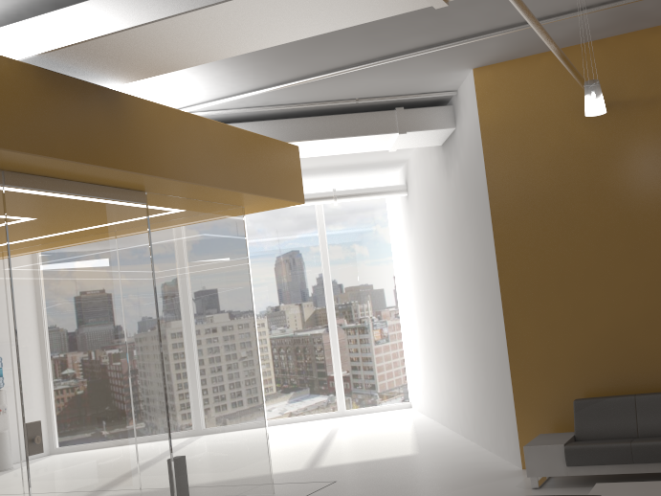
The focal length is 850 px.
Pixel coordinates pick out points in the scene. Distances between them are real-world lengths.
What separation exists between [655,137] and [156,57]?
5088 mm

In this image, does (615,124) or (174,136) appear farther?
(615,124)

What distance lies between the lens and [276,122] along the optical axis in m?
10.6

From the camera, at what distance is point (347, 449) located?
1235cm

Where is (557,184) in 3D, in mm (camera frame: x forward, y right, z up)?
(9086, 2459, 691)

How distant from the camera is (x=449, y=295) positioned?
1218cm

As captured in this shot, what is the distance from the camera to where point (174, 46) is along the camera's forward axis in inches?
260

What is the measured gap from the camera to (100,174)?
24.1ft

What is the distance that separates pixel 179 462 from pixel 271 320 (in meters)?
9.05

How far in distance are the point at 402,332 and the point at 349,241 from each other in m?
2.15

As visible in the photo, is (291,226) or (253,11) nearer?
(253,11)

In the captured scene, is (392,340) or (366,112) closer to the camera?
(366,112)

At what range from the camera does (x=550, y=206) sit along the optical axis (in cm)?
911

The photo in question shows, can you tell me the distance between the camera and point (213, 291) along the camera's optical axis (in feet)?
29.8

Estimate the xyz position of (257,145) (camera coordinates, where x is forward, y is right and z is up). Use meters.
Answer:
(9.37, -0.79, 1.12)

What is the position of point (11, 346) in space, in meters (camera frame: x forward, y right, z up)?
(6.62, -2.42, -0.75)

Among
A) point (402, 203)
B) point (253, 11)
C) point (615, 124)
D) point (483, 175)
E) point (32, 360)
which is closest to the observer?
point (253, 11)

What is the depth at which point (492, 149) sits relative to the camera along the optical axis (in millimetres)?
9422

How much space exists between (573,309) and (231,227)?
152 inches

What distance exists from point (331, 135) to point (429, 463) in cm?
421

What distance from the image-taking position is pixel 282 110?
10.5 metres

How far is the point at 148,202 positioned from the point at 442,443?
572cm

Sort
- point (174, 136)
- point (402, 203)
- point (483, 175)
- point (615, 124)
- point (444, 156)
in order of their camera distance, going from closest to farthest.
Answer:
1. point (174, 136)
2. point (615, 124)
3. point (483, 175)
4. point (444, 156)
5. point (402, 203)
